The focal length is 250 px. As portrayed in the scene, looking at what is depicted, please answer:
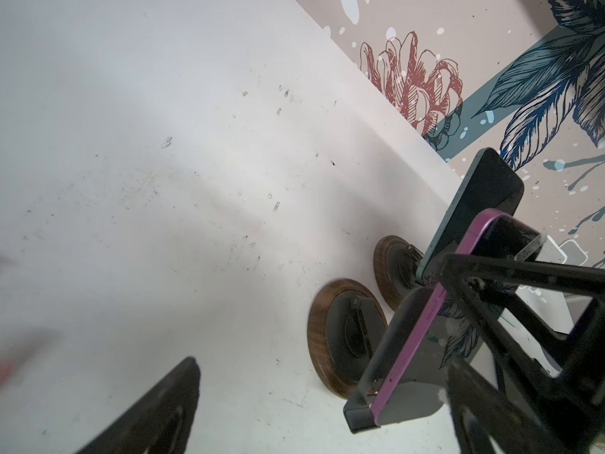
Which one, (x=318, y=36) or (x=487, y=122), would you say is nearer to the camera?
(x=318, y=36)

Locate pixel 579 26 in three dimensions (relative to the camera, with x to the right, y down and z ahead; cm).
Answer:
(44.0, -29.7, 36.4)

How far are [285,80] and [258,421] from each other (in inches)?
13.02

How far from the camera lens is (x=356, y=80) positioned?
1.438ft

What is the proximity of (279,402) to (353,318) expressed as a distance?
8.6cm

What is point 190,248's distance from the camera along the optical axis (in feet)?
0.61

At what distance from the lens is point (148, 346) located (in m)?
0.15

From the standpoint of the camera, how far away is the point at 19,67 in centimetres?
17.4

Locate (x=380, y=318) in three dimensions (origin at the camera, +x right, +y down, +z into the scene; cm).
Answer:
(7.8, 8.4, 24.7)

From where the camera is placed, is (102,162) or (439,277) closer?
(439,277)

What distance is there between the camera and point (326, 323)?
213mm

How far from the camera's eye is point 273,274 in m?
0.21

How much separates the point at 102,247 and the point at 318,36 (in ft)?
1.41

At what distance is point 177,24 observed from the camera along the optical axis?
0.26 m

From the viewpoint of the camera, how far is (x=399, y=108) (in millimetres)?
527

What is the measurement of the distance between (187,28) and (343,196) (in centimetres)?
23.1

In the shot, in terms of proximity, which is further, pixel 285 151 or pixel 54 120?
pixel 285 151

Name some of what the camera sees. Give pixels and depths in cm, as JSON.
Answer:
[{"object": "dark phone stand", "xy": [346, 334], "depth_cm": 21.8}]
